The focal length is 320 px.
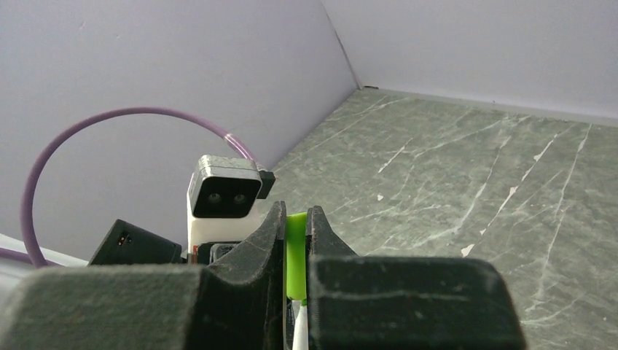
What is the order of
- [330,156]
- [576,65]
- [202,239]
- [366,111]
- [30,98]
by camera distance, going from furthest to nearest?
[366,111] → [330,156] → [30,98] → [576,65] → [202,239]

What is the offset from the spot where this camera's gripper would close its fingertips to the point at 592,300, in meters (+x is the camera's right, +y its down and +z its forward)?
(0.304, 0.118, 0.187)

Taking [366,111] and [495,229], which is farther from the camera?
[366,111]

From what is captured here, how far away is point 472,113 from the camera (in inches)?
24.33

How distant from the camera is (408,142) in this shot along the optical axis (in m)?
0.64

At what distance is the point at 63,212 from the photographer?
1.937 ft

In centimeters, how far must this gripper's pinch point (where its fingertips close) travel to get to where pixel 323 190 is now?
50.8

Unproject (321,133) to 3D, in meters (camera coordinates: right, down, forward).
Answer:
(0.018, -0.102, 0.814)

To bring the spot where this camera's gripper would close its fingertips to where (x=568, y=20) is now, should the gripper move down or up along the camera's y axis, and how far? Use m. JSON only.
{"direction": "up", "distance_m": 0.231}

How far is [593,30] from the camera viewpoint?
42.4 cm

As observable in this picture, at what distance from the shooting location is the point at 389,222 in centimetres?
52.7

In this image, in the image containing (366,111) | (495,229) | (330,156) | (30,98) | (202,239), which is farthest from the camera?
(366,111)

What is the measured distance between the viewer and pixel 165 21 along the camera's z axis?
59.9 cm

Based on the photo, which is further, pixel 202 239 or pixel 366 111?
pixel 366 111

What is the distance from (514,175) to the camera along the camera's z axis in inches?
18.97

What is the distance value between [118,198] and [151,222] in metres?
0.09

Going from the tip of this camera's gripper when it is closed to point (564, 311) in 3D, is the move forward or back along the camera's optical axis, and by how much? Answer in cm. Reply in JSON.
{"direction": "forward", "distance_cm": 19.1}

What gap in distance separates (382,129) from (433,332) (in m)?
0.70

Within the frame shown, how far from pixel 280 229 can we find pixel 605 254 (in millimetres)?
432

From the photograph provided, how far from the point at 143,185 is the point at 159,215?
0.08 metres

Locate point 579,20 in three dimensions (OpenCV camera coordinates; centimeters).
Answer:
(36.0, -20.9, 42.6)

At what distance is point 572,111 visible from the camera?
51.4 cm

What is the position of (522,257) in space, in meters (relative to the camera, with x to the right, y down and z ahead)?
(0.263, 0.106, 0.396)

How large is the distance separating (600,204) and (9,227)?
0.92 metres

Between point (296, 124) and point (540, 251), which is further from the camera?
point (296, 124)

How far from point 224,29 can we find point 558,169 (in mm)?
657

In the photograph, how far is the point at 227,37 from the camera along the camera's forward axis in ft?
2.21
